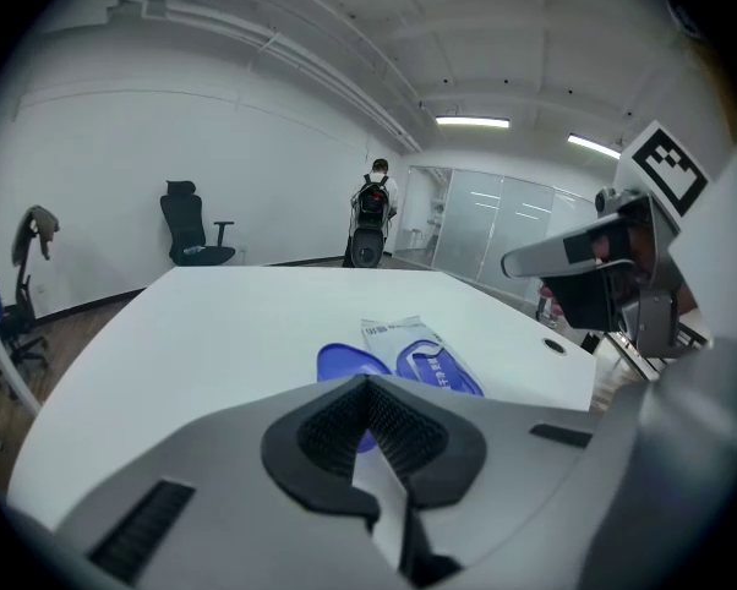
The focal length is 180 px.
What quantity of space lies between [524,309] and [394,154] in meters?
4.34

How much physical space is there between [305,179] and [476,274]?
3776 millimetres

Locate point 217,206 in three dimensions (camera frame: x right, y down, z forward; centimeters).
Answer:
(-167.3, -97.2, 156.2)

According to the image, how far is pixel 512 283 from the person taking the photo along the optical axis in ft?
10.87

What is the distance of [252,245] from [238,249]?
0.656 feet

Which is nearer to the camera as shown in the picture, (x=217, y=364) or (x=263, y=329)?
(x=217, y=364)

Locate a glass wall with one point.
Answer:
(502, 230)

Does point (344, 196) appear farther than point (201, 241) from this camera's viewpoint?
Yes

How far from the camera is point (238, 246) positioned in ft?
6.41

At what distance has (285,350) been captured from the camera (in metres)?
0.21

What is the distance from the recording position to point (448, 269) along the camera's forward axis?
4.03 meters

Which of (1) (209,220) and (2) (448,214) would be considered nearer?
(1) (209,220)

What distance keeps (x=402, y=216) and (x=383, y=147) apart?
1.67 m

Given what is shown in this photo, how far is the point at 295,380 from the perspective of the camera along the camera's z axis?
17.2 cm

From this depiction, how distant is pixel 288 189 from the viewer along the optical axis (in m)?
2.17

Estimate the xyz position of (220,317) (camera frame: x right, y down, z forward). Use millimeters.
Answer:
(-214, 35, 224)

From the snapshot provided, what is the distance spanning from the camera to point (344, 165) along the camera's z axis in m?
2.73

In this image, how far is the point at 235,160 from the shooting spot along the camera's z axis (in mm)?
1490
